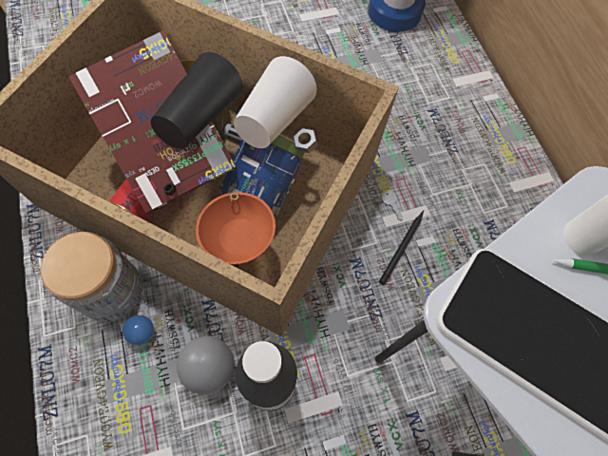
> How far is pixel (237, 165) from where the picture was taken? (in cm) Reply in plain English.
It's roughly 58.5 centimetres from the lens.
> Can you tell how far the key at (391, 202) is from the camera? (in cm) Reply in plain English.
About 67.1 centimetres.
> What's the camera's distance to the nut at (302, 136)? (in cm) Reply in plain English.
Somewhere near 58.1 centimetres.
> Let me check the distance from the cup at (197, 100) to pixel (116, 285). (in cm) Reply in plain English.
That's roughly 23.0 centimetres.
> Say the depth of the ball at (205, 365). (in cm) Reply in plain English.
The depth is 51.1 centimetres.
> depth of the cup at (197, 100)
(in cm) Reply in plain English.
The cup at (197, 100) sits about 51.8 centimetres away.
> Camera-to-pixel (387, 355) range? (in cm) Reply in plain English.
I'd say 52.6 centimetres.
